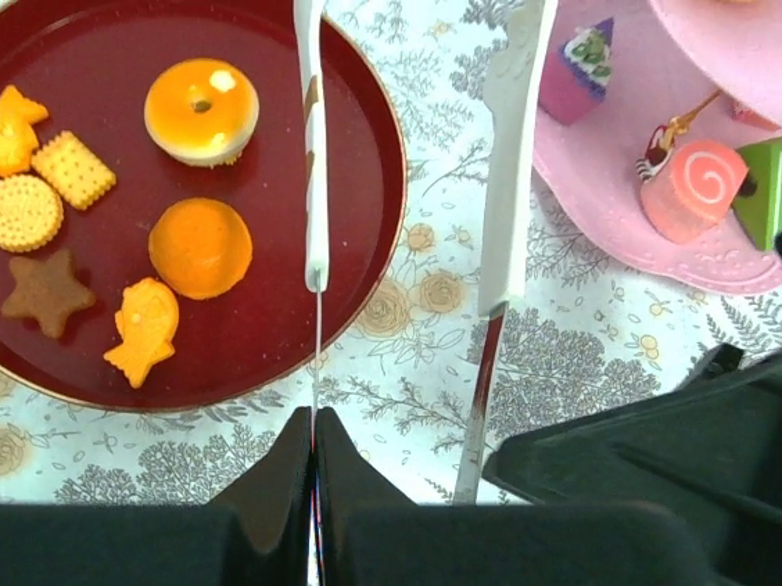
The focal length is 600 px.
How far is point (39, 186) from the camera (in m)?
0.361
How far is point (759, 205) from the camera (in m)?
0.389
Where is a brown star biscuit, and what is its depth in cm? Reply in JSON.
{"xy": [49, 291], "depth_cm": 34.0}
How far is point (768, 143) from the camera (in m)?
0.372
